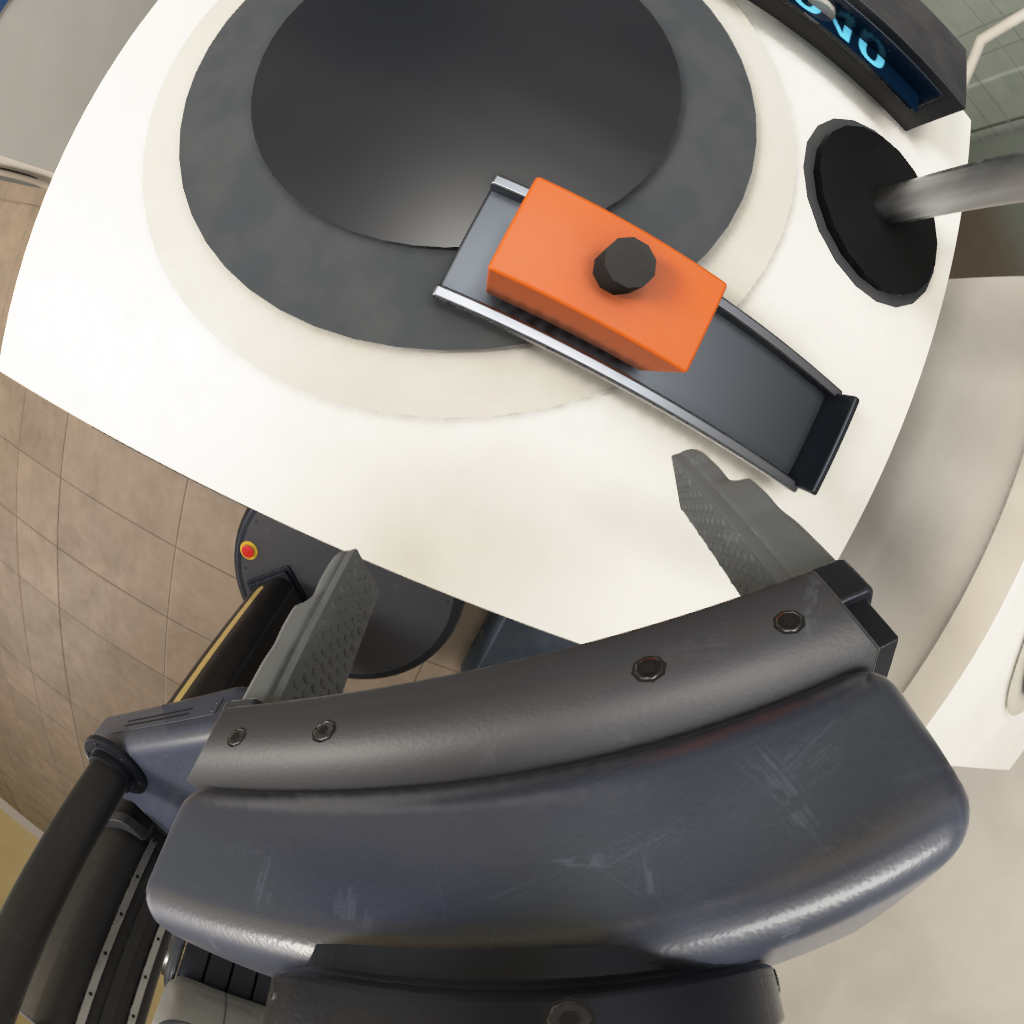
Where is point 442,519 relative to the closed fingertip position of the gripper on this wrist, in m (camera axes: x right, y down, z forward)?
(-0.045, -0.001, 0.142)

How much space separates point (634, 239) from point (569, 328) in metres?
0.078

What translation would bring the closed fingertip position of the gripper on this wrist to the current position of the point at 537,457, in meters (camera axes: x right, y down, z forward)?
(0.015, -0.039, 0.134)

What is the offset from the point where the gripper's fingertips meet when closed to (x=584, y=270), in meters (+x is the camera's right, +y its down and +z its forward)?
(0.030, -0.108, 0.024)

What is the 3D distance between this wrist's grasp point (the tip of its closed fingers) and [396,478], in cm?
15.3

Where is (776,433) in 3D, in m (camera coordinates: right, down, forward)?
(0.175, -0.052, 0.275)

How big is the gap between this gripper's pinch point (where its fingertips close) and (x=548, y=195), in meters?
0.142

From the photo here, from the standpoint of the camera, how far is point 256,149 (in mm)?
203

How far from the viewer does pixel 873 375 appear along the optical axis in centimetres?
28.6

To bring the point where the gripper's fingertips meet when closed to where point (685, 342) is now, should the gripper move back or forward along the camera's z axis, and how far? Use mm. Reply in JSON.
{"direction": "forward", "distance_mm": 36}

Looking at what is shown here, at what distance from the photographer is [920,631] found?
41.9cm

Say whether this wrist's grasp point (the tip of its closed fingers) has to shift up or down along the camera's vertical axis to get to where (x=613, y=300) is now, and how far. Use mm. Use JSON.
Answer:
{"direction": "up", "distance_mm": 96}

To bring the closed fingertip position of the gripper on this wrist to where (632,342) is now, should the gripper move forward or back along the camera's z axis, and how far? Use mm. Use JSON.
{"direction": "forward", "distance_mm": 37}

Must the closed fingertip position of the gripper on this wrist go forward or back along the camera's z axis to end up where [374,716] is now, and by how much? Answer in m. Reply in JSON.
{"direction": "back", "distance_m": 0.091}

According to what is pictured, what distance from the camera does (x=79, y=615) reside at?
1294 mm

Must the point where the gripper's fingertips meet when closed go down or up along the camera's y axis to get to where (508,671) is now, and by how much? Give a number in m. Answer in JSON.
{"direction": "down", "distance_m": 0.018}

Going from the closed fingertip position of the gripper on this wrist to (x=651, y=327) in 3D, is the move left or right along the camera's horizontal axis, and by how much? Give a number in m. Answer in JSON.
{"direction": "right", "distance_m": 0.060}

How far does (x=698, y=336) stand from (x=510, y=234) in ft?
0.310

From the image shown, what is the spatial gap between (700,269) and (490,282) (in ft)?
0.323

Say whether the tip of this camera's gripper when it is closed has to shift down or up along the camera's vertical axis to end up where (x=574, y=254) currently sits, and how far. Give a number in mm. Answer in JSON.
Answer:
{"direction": "up", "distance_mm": 115}
